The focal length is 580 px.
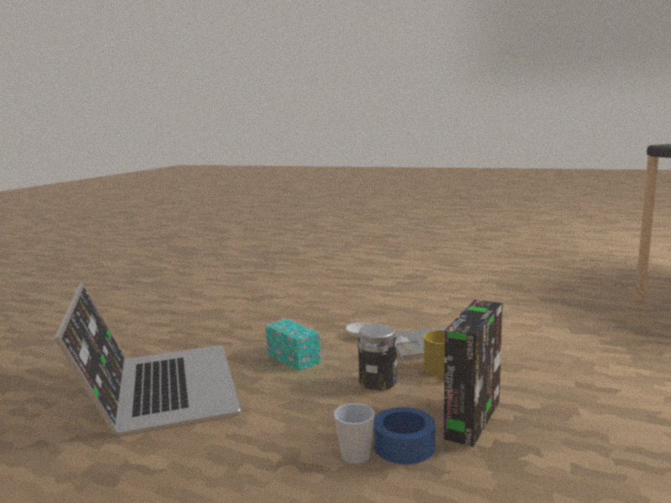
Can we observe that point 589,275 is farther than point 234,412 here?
Yes

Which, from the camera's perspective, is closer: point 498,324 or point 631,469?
point 631,469

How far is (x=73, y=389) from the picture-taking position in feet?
4.29

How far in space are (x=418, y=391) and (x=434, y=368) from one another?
0.09m

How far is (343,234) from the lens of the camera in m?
2.83

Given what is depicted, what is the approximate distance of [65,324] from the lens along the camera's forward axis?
1101 millimetres

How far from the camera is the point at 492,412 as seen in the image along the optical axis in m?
1.14

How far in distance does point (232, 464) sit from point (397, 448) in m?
0.29

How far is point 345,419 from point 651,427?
0.57 m

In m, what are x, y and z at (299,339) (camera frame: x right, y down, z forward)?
(-0.083, 0.205, 1.341)

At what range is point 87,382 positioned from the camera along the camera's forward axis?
106.9cm

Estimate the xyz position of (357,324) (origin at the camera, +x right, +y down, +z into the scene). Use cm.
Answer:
(6.1, 20.1, 158.3)

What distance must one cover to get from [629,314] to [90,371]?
4.601 feet

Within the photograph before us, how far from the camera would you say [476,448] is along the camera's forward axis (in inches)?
40.40

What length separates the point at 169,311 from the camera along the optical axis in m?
1.81

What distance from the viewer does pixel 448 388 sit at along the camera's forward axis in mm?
1027

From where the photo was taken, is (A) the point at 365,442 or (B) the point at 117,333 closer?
(A) the point at 365,442
